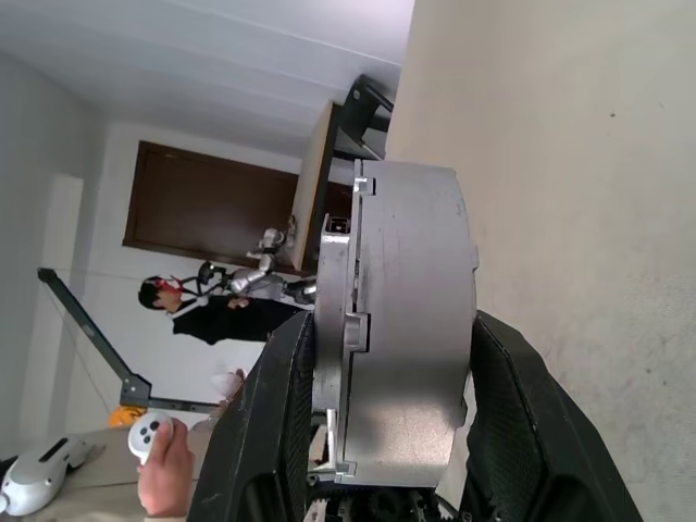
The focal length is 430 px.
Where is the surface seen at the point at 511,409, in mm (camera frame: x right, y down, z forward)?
(29, 26, 73)

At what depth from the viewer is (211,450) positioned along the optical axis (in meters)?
0.066

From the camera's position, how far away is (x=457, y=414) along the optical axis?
0.089 meters

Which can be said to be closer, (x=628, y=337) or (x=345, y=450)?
(x=345, y=450)

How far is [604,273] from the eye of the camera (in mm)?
228

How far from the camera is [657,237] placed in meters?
0.202

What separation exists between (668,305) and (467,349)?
0.162m

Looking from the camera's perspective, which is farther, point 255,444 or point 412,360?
point 412,360

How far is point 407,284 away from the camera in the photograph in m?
0.088

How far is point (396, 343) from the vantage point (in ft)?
0.285

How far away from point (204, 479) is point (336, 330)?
0.040 metres

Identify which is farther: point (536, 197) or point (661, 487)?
point (536, 197)

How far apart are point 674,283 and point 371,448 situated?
0.575 ft

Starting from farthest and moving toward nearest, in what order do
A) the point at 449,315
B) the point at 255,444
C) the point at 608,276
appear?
the point at 608,276, the point at 449,315, the point at 255,444

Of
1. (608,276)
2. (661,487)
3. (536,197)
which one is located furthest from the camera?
(536,197)

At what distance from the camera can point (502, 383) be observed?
0.076 metres

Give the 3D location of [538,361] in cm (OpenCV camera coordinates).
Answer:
(3.5, 1.8, 7.7)

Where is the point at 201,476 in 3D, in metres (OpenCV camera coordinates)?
(-0.021, 0.032, 0.062)

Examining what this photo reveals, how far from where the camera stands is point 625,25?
241 millimetres

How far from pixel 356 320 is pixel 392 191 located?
32 millimetres

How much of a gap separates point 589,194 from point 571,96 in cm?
7.3

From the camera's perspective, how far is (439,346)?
0.086 metres
